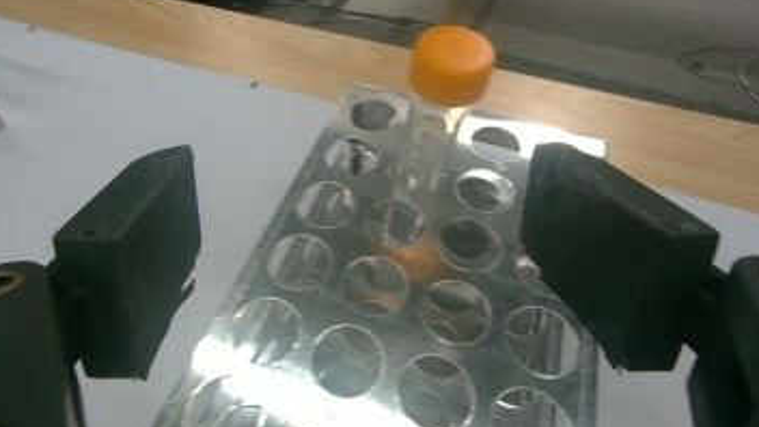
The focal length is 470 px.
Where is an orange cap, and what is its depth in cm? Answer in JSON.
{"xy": [453, 61], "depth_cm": 11.6}
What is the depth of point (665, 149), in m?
0.293
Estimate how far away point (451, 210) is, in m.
0.152
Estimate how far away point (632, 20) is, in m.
1.552
